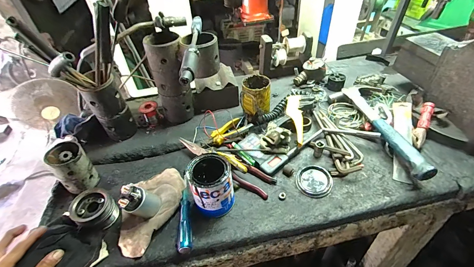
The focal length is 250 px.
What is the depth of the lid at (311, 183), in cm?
53.8
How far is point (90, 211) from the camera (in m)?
0.463
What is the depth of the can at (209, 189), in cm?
49.4
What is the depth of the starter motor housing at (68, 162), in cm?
52.8
